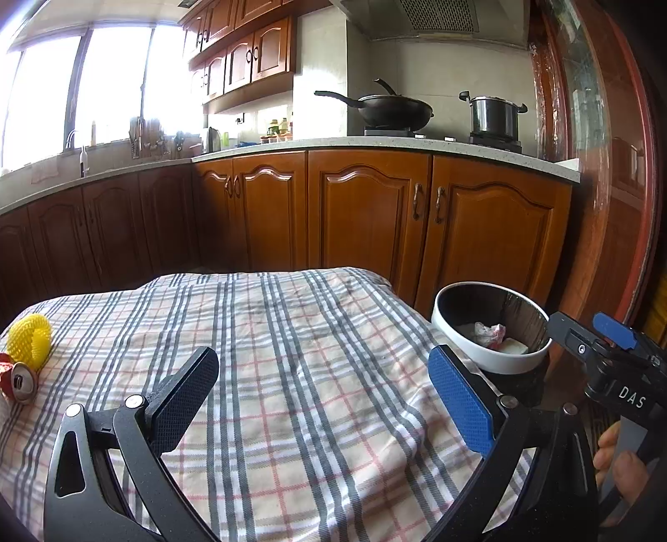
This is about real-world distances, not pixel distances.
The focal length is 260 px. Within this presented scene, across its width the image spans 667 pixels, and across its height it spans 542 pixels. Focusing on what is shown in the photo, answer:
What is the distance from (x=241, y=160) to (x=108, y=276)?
0.982m

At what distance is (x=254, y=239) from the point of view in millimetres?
1209

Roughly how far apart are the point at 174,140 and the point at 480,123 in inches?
73.92

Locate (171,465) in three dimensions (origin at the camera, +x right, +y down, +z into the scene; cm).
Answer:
(-12.3, 15.7, 14.0)

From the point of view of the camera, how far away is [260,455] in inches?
6.55

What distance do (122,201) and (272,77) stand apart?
1.098 m

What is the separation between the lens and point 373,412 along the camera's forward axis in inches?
8.22

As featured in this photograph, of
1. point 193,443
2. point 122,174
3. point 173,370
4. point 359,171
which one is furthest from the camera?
point 122,174

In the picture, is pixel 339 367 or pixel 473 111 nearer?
pixel 339 367

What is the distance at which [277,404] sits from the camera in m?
0.220

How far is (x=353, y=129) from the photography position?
1076 mm

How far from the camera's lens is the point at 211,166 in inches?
48.71

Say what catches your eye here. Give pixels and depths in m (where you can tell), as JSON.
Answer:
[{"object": "yellow foam net", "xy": [30, 340]}, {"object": "crushed red can", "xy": [17, 382]}, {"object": "pot", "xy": [494, 117], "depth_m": 0.635}, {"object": "plaid cloth", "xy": [271, 355], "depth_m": 0.285}, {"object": "white-rimmed trash bin", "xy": [510, 308], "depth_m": 0.365}, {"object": "wok", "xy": [392, 111], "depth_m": 0.810}]

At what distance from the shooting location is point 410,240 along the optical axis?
0.783 m

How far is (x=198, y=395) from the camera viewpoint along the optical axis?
0.088 m

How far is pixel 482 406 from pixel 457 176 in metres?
0.737

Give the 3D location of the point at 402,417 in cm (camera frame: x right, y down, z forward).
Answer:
(7.3, 12.9, 19.8)

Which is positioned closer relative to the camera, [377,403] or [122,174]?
[377,403]
